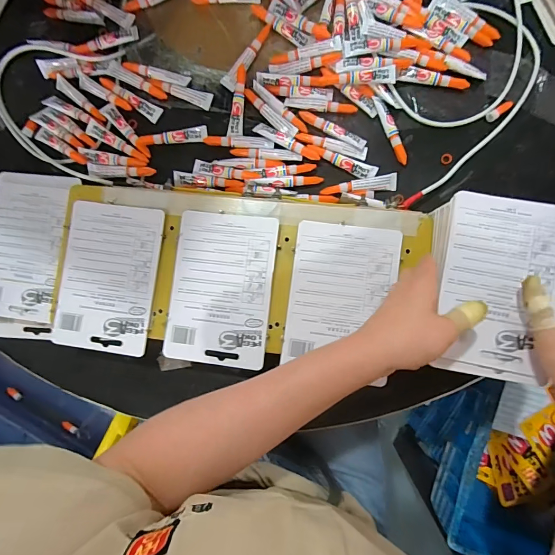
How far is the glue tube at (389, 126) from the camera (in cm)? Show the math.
Opposite edges: (374, 95), (406, 165)
Physical size ≈ 9.0 cm
Apparent size = √((406 − 374)² + (165 − 95)²) = 77 px
Focal length ≈ 360 px
Distance = focal length × physical size ÷ apparent size = 360 × 9.0 ÷ 77 = 42.1 cm
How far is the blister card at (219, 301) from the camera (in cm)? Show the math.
Opposite edges: (232, 214), (211, 364)
Physical size ≈ 16.6 cm
Apparent size = √((232 − 211)² + (364 − 214)²) = 151 px
Distance = focal length × physical size ÷ apparent size = 360 × 16.6 ÷ 151 = 39.6 cm
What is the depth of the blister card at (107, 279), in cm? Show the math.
Opposite edges: (120, 204), (98, 351)
Physical size ≈ 16.8 cm
Apparent size = √((120 − 98)² + (351 − 204)²) = 149 px
Distance = focal length × physical size ÷ apparent size = 360 × 16.8 ÷ 149 = 40.6 cm
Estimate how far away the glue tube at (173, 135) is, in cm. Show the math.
Opposite edges: (138, 144), (207, 132)
Physical size ≈ 8.7 cm
Apparent size = √((207 − 138)² + (144 − 132)²) = 70 px
Distance = focal length × physical size ÷ apparent size = 360 × 8.7 ÷ 70 = 44.7 cm
